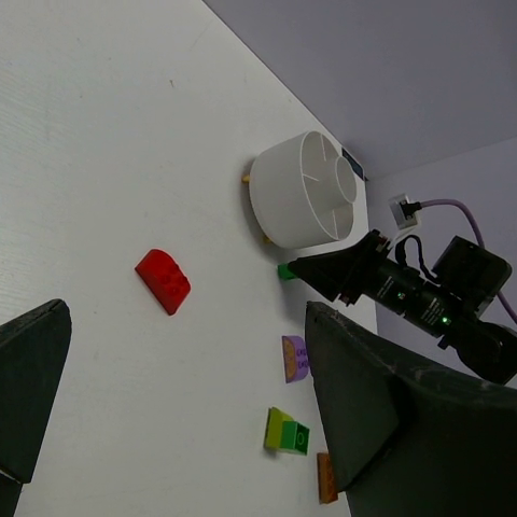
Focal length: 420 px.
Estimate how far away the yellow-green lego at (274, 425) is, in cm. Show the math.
Actual size ~ 4.7 cm
Edge pixels: (265, 447), (282, 411)
Size in the image = sqrt((282 - 265)**2 + (447 - 411)**2) = 40 px
Depth = focal length * actual size / size in the image = 420 * 4.7 / 40 = 49.4 cm
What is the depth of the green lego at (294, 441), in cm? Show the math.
Actual size ~ 3.5 cm
Edge pixels: (293, 453), (297, 422)
Size in the image = sqrt((297 - 293)**2 + (453 - 422)**2) = 31 px
Depth = focal length * actual size / size in the image = 420 * 3.5 / 31 = 47.4 cm
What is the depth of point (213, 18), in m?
0.59
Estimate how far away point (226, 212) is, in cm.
53.7
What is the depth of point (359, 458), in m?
0.10
